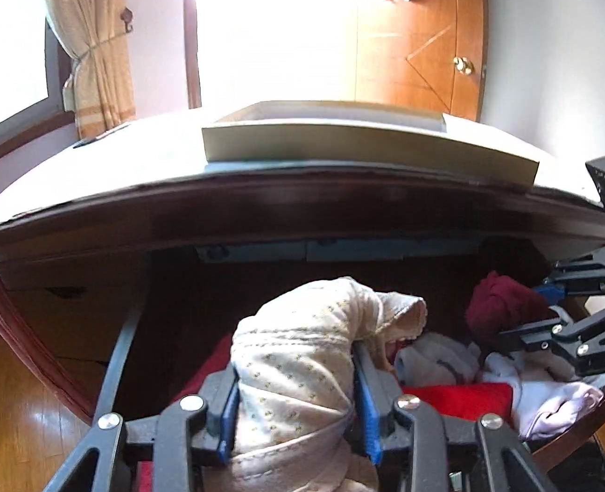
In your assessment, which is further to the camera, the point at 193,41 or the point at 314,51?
the point at 314,51

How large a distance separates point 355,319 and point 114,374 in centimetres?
14.1

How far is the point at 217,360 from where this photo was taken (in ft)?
0.566

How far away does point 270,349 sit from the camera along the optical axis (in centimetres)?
8.4

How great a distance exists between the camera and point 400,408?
68 millimetres

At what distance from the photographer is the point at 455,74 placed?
819 millimetres

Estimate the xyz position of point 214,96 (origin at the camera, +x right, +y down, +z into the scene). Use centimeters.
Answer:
(-39.2, -68.8, 113.0)

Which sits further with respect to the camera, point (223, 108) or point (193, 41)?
point (193, 41)

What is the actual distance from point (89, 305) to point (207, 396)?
0.968ft

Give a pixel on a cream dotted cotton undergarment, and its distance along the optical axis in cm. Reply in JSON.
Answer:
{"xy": [303, 368], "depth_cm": 8.0}

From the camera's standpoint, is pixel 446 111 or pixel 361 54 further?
pixel 361 54

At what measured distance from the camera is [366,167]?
0.194 meters

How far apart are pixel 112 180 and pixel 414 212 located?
24.2cm

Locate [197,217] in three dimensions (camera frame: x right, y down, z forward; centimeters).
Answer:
(-7.2, -2.0, 18.7)

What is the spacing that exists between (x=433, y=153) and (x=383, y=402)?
0.188 metres

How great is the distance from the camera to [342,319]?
0.097 metres

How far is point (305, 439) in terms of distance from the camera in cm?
6.6

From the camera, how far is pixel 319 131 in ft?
0.639
